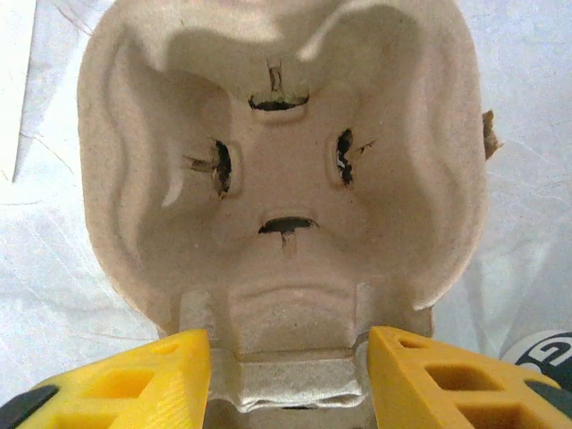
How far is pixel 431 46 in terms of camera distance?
93 mm

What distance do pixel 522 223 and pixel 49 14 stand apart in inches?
9.94

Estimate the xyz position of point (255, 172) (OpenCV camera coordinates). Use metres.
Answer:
(-0.010, -0.016, 0.133)

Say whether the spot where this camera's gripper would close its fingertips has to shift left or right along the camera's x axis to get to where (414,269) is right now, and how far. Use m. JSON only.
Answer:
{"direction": "right", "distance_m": 0.034}

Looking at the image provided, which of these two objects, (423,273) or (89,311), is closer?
(423,273)

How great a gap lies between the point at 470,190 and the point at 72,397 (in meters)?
0.097

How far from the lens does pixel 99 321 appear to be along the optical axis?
0.171 metres

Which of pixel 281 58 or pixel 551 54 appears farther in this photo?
pixel 551 54

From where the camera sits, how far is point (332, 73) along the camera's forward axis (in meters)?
0.123

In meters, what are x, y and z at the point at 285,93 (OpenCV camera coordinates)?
(0.001, -0.045, 0.130)

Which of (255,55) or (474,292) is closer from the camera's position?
(255,55)

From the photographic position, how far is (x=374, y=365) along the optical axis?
8.6 cm

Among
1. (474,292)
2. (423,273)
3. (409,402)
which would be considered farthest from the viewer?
(474,292)

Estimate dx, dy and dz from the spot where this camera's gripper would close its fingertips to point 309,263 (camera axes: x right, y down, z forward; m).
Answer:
(0.006, -0.022, 0.004)

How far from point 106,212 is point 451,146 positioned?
0.302ft

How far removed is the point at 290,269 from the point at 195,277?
28mm

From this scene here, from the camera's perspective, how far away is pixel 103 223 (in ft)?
0.303

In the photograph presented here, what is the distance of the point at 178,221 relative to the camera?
0.367 feet

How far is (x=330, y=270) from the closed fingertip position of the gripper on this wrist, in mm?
23

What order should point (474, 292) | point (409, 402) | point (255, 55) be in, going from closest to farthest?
point (409, 402), point (255, 55), point (474, 292)

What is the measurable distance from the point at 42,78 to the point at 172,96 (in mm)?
109

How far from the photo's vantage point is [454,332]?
0.164 m

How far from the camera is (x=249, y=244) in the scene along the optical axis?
116mm

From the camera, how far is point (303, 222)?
0.425ft

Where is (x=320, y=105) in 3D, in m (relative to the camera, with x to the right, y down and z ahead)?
(0.015, -0.042, 0.132)

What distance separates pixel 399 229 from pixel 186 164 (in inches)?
2.76

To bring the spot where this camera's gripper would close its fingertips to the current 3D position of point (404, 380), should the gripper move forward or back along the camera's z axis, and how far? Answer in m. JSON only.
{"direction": "back", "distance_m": 0.026}
